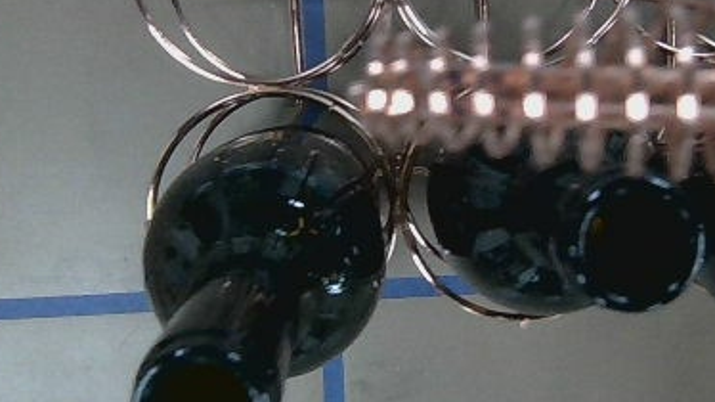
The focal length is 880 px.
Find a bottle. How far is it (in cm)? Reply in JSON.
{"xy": [266, 251], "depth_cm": 22.7}
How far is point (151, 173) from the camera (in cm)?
41.2
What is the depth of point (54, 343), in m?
0.42
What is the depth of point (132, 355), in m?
0.42
